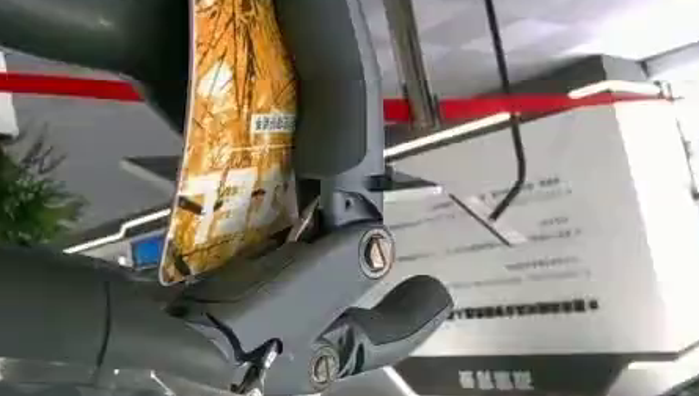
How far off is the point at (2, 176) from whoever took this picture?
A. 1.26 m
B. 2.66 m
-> B.
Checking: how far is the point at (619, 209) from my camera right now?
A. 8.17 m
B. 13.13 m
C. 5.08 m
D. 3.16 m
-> C.
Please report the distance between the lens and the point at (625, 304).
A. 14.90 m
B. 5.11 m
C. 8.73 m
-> B.
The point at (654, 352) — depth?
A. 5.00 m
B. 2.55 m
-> A.
